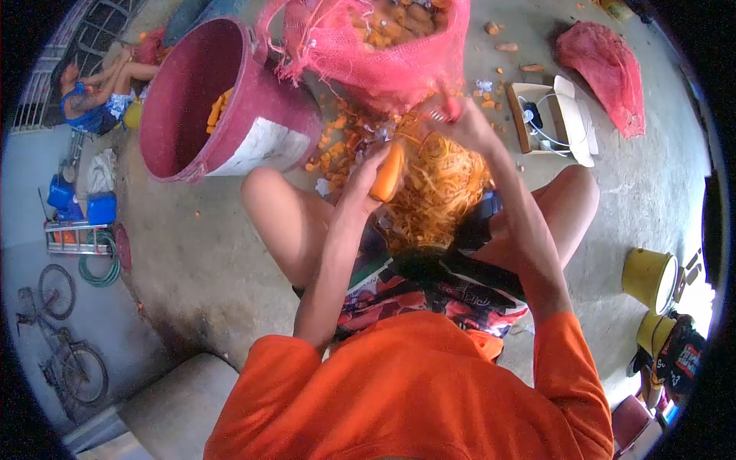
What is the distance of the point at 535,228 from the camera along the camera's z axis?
0.288 meters

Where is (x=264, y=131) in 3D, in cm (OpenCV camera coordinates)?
(-22.7, -23.7, 49.8)

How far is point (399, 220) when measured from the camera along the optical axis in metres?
0.784

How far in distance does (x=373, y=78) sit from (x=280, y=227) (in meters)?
0.341

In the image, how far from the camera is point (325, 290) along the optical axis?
382 mm

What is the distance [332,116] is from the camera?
2.652ft

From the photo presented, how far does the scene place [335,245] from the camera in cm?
38.9

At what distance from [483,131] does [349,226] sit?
0.278 metres

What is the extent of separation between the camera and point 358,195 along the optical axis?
1.296 ft

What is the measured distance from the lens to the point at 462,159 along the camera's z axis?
0.638 metres

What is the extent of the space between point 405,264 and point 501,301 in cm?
22.3

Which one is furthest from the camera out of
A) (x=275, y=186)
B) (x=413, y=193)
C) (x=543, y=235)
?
(x=413, y=193)

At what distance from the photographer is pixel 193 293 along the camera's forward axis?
43.74 inches

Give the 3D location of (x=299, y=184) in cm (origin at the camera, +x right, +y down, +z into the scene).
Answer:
(-22.7, -17.5, 86.7)

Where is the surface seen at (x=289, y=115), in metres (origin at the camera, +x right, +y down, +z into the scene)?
(-0.184, -0.308, 0.560)

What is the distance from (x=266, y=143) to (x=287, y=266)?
330 mm

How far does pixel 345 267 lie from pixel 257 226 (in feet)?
0.617

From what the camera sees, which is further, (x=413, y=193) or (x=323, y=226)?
(x=413, y=193)

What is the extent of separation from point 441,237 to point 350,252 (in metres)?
0.462

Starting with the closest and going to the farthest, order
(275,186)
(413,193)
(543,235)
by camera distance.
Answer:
(543,235) → (275,186) → (413,193)

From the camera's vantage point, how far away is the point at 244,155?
504 millimetres

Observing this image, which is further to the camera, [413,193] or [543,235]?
[413,193]
